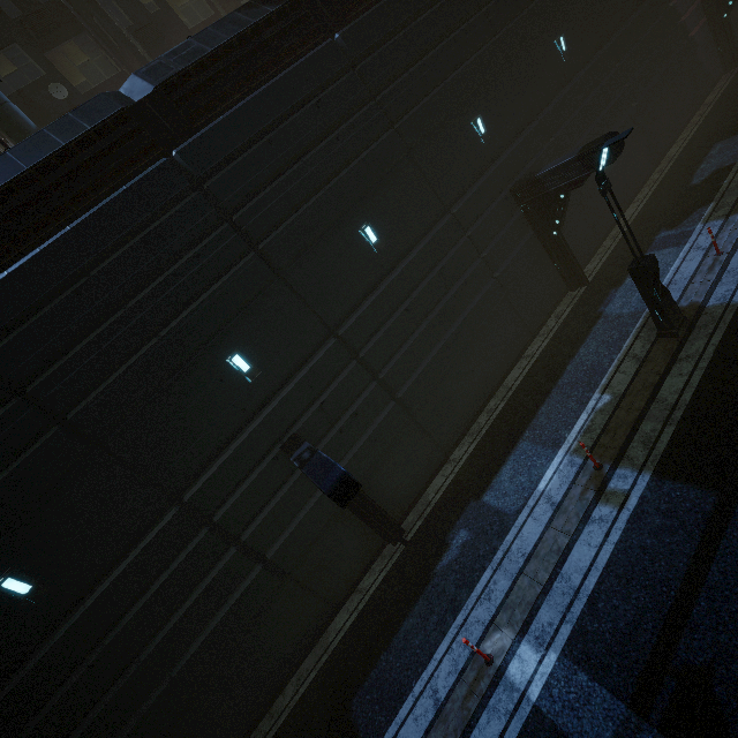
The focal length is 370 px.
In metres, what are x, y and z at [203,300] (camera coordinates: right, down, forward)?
(-4.13, -1.71, 9.22)

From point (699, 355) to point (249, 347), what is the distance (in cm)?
1162

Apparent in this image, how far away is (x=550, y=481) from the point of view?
9625 mm

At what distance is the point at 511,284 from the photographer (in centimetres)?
1382

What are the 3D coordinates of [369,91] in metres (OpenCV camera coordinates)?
(0.02, -8.41, 11.20)

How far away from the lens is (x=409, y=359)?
471 inches

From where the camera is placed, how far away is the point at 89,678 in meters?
8.45

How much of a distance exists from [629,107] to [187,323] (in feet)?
68.6

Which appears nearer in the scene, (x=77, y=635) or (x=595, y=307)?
(x=77, y=635)

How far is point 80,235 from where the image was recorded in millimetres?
8094

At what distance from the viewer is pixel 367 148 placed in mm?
11273

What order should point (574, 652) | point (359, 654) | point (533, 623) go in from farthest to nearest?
1. point (359, 654)
2. point (533, 623)
3. point (574, 652)

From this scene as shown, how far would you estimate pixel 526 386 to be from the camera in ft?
42.2

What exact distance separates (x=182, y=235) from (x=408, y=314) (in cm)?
666

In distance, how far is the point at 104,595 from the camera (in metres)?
8.52

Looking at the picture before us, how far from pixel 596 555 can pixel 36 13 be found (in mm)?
28354

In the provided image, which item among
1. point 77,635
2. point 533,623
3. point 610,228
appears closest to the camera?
point 533,623

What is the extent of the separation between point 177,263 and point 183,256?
0.30m

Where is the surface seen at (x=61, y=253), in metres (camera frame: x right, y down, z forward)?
(-6.63, -2.50, 7.96)

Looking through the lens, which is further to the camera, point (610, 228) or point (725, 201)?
point (610, 228)

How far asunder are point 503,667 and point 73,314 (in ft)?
38.3

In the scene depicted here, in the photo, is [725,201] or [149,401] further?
[725,201]

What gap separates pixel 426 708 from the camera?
306 inches
